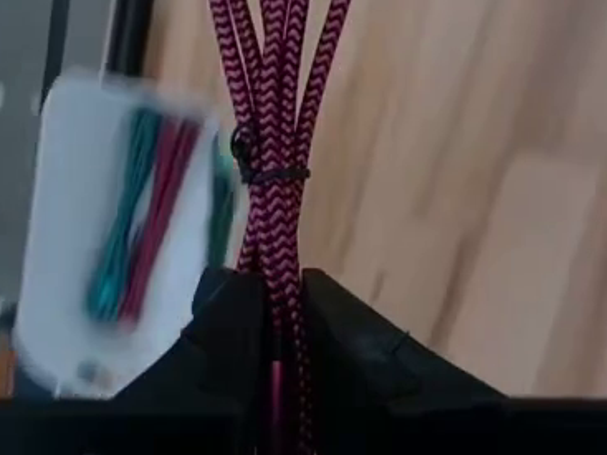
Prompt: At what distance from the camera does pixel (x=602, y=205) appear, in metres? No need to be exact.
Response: 0.28m

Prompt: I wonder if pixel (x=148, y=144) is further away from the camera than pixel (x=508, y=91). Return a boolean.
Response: True

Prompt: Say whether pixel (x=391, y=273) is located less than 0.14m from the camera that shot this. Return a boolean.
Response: False

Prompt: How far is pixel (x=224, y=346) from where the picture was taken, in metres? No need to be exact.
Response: 0.07m

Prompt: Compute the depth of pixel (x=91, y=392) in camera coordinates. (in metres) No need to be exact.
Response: 0.33m

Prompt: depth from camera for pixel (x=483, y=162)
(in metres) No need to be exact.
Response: 0.30m

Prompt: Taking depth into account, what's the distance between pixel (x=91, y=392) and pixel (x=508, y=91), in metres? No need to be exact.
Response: 0.30m

